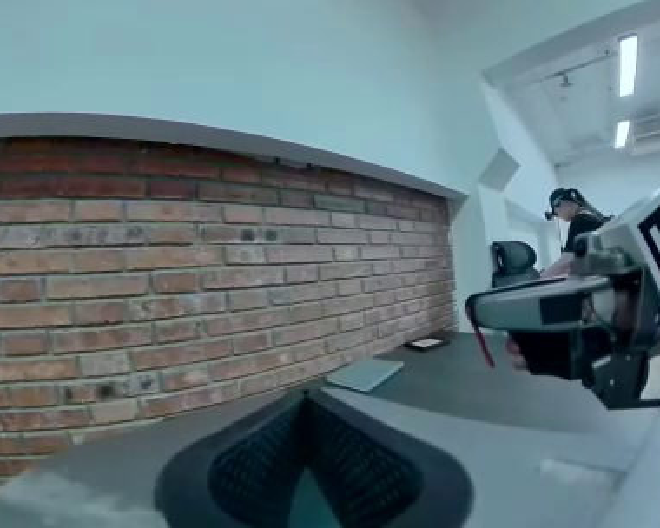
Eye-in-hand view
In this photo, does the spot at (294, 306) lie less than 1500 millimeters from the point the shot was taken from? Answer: yes
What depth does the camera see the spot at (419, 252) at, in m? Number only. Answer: 1.181
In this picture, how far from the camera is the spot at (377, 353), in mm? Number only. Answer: 964
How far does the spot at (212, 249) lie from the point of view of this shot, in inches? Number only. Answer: 24.2
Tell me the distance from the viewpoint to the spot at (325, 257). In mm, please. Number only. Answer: 840
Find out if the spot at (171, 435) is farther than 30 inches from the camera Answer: no
